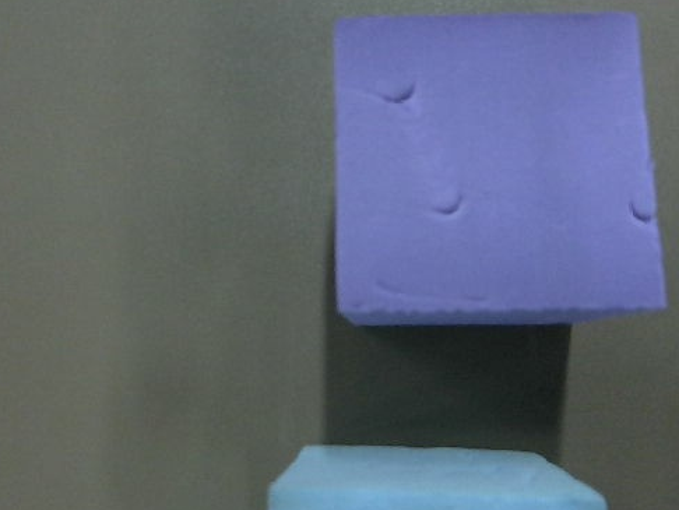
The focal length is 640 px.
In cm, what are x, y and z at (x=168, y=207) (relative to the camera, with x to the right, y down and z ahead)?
(-5.0, -1.4, 18.9)

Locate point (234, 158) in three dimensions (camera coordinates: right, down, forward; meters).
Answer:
(-0.031, -0.028, 0.190)

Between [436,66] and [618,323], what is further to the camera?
[618,323]

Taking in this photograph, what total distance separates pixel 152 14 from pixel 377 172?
0.11 m

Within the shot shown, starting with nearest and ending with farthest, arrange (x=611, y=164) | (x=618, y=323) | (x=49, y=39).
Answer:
(x=611, y=164), (x=618, y=323), (x=49, y=39)

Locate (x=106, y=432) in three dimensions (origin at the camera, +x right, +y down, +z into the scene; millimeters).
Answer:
(-64, 49, 182)

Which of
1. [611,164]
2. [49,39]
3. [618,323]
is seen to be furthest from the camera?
[49,39]

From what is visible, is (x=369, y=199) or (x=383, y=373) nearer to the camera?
(x=369, y=199)

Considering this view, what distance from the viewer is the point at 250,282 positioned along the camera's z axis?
7.28 inches

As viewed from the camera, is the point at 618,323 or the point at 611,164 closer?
the point at 611,164

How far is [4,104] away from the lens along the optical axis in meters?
0.20

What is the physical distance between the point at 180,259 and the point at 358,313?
82 millimetres

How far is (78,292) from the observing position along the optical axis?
0.616ft

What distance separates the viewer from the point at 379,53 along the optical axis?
0.420 feet

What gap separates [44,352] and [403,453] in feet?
0.34

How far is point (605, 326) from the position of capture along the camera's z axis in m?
0.18

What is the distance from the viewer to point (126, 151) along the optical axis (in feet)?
0.63

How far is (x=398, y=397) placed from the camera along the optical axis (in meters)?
0.18

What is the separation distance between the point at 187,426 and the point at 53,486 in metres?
0.04

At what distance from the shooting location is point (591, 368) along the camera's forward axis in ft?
0.57

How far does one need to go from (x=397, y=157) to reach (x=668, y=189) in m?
0.10

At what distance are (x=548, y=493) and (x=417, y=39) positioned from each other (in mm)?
92

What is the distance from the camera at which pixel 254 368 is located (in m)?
0.18
